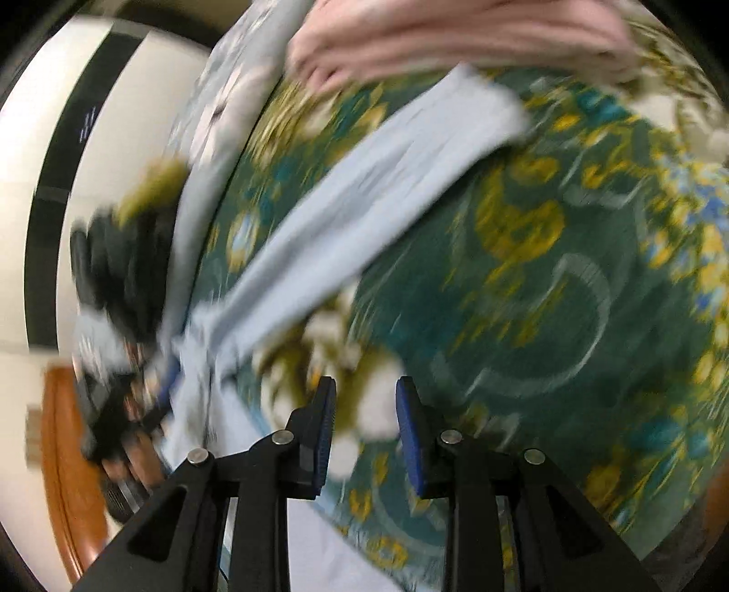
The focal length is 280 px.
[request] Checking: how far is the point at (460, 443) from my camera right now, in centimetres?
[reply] 7.3 centimetres
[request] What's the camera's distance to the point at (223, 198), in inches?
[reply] 14.1 inches
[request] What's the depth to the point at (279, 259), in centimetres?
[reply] 22.9 centimetres
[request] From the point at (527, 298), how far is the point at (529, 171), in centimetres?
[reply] 6.8 centimetres
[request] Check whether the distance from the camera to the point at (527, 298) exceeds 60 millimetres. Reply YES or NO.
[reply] YES
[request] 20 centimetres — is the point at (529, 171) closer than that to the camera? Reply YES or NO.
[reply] YES
